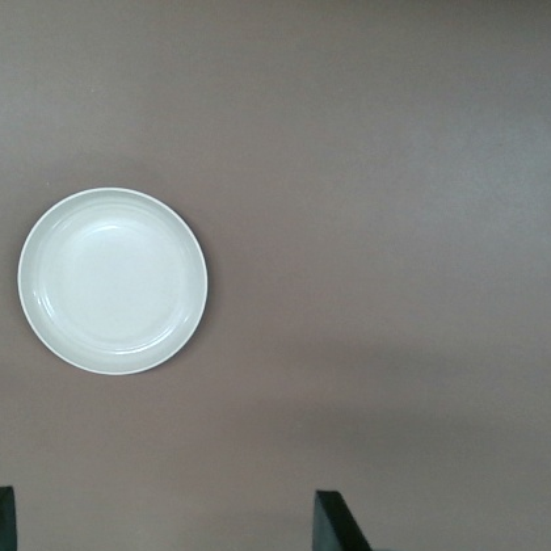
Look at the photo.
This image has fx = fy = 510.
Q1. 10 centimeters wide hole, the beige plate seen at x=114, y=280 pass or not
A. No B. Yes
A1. A.

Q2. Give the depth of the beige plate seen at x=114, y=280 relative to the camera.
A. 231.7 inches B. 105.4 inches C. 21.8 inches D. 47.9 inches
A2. C.

